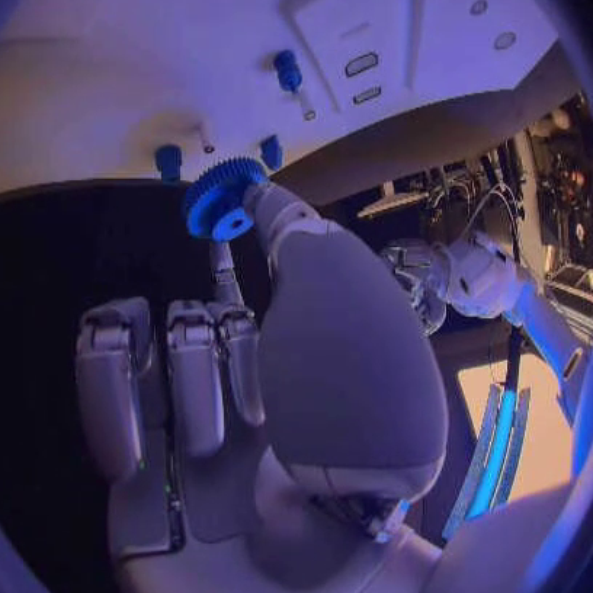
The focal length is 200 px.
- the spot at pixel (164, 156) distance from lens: 11.2 centimetres
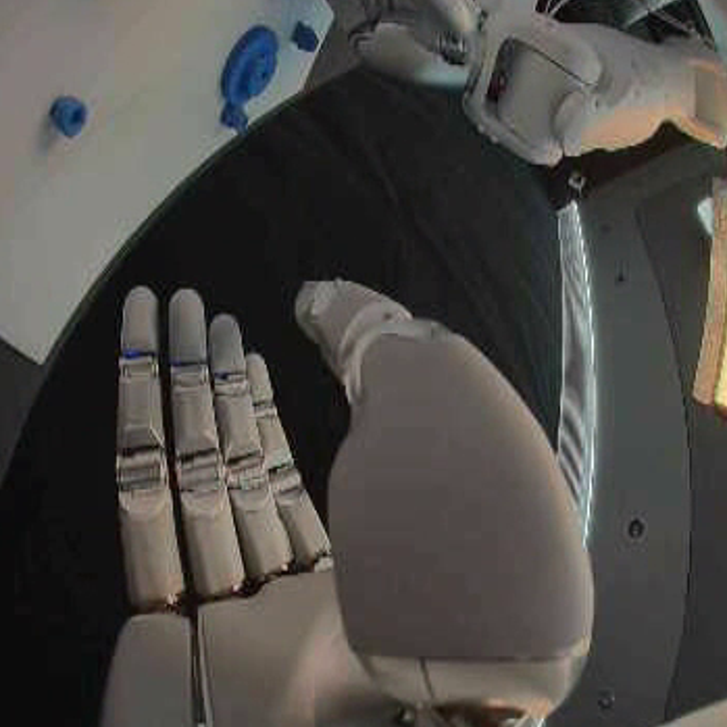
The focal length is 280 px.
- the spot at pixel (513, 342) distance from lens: 113.2 centimetres
